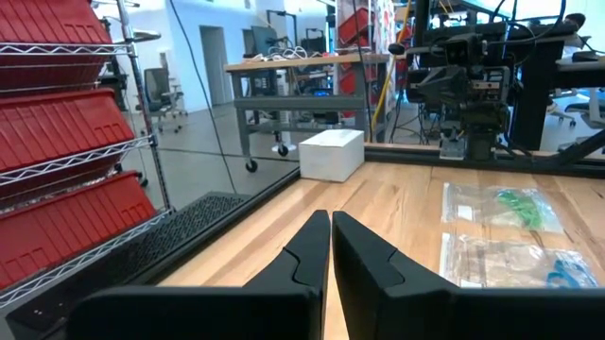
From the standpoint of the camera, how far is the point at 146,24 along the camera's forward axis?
4.98 m

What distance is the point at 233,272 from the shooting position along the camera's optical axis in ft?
1.29

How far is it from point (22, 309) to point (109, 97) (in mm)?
820

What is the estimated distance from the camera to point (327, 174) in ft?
2.17

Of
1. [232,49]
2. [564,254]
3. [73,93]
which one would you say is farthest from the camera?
[232,49]

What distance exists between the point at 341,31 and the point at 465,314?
3.76 meters

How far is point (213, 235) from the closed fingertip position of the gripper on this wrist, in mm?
399

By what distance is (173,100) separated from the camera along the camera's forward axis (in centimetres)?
510.9

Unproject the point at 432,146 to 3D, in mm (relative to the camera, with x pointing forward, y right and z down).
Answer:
(779, 325, -67)

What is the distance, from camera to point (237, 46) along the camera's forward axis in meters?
5.45

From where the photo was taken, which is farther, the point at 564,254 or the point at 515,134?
the point at 515,134

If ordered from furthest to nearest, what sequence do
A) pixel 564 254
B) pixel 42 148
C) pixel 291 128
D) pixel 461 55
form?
1. pixel 291 128
2. pixel 42 148
3. pixel 461 55
4. pixel 564 254

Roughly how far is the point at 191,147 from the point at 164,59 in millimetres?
2017

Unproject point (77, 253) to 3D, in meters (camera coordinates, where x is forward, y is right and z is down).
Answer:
(1.035, -0.779, 0.276)

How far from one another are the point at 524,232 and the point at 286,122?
317.7cm

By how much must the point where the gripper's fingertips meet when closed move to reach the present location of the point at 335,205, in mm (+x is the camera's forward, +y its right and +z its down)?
(448, 45, 40)

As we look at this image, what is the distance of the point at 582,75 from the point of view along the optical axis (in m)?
0.85

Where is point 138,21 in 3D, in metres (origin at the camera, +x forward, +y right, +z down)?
(4.921, -2.703, -2.466)

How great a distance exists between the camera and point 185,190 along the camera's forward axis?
2.76 meters

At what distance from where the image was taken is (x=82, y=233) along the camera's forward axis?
42.03 inches

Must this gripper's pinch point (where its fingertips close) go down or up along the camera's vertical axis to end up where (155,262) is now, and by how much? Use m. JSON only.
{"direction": "down", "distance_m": 0.096}

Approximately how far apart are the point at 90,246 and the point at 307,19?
173.10 inches

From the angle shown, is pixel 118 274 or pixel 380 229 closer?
pixel 380 229

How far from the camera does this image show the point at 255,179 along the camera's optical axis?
282.5 cm

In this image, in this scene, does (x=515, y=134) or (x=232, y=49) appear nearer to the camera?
(x=515, y=134)

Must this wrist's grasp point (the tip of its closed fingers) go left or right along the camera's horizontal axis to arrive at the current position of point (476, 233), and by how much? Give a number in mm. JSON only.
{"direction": "right", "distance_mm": 236}

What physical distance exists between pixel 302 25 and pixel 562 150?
459.8 cm
